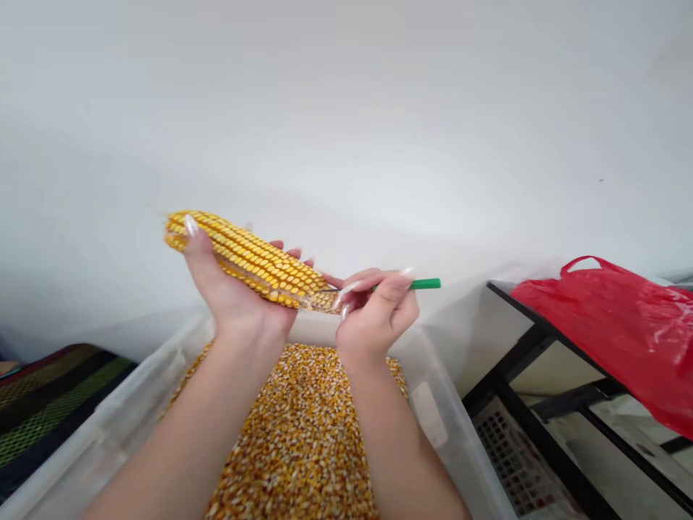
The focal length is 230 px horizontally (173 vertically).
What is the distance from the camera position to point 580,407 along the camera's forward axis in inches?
14.15

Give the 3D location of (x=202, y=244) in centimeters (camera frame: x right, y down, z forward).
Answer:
(-10.7, -1.5, 17.5)

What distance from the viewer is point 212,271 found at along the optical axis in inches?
6.87

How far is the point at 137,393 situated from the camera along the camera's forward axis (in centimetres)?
31.1

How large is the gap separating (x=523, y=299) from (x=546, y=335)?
13.2 centimetres

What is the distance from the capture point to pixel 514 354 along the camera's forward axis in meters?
0.45

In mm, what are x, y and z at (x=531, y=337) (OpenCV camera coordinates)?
(349, 195, 417)

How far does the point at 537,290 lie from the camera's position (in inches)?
13.57

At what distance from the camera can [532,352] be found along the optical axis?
424mm

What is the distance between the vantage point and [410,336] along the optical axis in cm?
57.4

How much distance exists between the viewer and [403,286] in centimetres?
15.9

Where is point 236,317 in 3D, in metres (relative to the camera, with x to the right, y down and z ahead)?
(-0.081, 0.057, 0.172)

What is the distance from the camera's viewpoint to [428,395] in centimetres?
44.2
